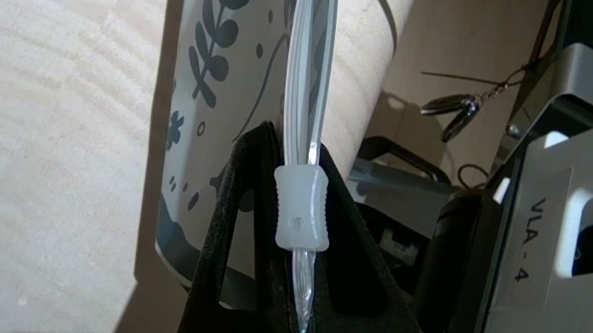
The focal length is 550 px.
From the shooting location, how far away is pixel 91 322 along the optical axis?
7.29 inches

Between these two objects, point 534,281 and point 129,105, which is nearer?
point 129,105

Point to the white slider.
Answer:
[302, 210]

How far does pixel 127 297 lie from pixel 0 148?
0.071m

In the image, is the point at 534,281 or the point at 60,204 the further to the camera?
the point at 534,281

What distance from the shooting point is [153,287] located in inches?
7.80

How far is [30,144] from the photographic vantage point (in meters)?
0.194

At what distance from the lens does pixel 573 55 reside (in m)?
0.441

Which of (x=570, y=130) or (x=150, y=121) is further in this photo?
(x=570, y=130)

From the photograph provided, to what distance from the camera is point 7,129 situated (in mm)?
192

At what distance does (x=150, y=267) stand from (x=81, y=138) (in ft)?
0.184

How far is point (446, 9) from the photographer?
4.110 feet

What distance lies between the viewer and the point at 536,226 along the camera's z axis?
382 mm

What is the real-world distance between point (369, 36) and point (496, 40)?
3.667 ft

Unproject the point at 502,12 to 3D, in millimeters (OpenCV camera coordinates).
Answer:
(464, -354, 1323)

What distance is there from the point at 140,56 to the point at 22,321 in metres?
0.113

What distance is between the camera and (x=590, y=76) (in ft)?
1.432

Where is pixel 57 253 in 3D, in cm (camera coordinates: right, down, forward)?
(-8.5, 3.1, 18.7)
